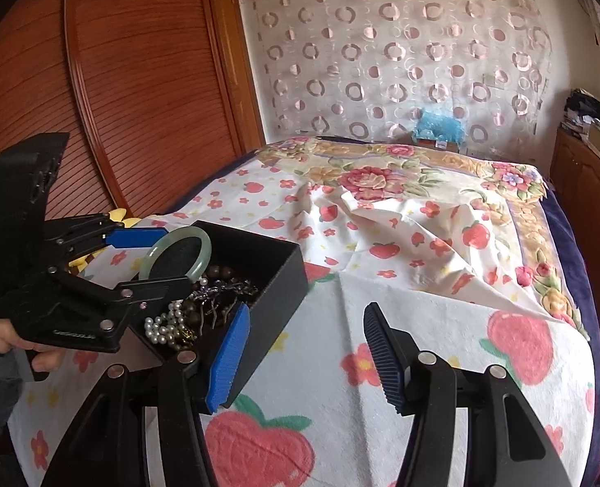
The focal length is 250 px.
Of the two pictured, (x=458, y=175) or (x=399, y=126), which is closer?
(x=458, y=175)

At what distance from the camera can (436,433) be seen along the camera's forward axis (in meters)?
0.043

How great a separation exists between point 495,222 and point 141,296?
89.9 cm

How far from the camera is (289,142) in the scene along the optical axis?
130.9 cm

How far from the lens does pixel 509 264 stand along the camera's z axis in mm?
489

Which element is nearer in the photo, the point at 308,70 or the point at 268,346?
the point at 268,346

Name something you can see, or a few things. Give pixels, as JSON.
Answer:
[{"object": "bangle", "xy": [177, 252]}]

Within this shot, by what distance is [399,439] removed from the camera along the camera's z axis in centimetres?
11.6

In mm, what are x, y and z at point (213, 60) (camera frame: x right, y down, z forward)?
(-425, -883, 933)

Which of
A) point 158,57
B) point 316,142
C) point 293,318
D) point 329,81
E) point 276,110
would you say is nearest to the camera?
point 293,318

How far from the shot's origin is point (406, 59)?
50.93 inches

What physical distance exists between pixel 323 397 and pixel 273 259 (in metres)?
0.114

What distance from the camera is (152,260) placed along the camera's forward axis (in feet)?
0.670

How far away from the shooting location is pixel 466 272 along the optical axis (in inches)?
15.48

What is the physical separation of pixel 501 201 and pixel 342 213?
627 millimetres

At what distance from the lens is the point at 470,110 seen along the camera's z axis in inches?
50.77

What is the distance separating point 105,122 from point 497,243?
1.305 m

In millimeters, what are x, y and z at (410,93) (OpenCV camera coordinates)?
(779, -1078, 1455)
